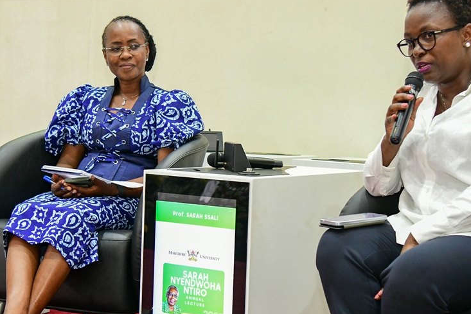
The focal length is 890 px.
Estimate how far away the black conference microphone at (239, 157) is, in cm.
275.5
